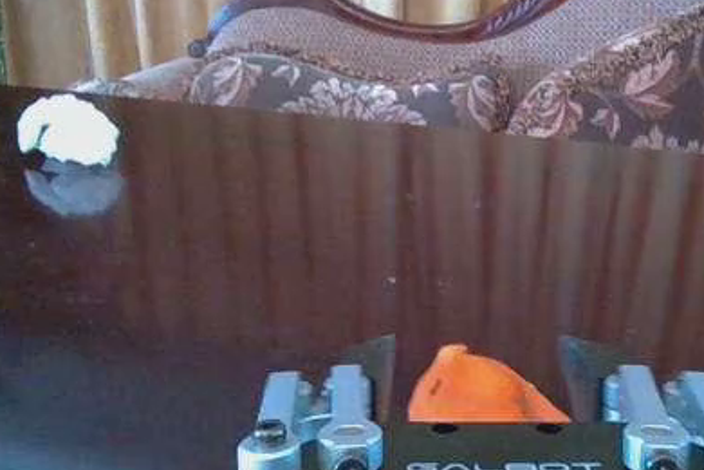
Q1. What's the depth to the small white scrap? Roughly is fine. Say it as you would aloud.
A1. Forty-two centimetres

Q2. Can you tell whether the small white scrap is broader than 7.2 centimetres? Answer yes or no.
A2. No

